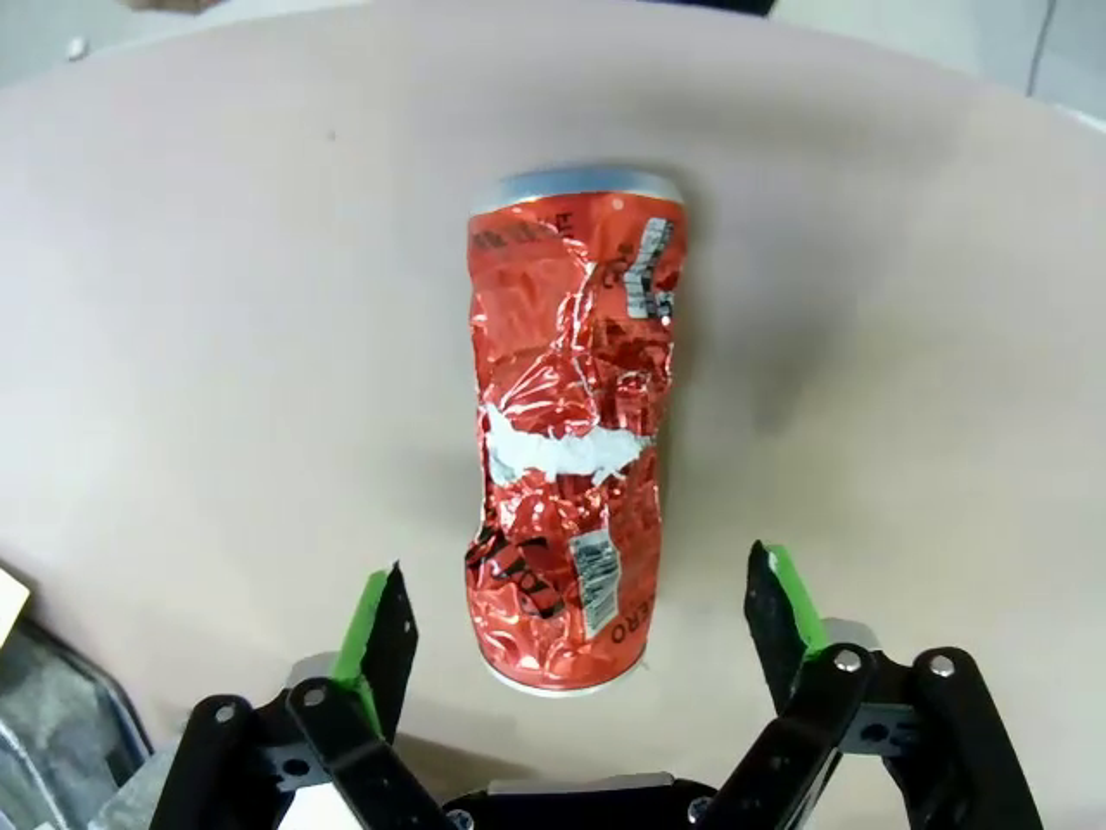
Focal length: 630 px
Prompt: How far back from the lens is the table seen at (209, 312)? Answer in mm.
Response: 197 millimetres

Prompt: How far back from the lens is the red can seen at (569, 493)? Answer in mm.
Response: 145 millimetres

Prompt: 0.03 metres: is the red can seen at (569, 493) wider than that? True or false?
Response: True

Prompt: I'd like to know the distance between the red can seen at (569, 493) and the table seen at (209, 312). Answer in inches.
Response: 6 inches

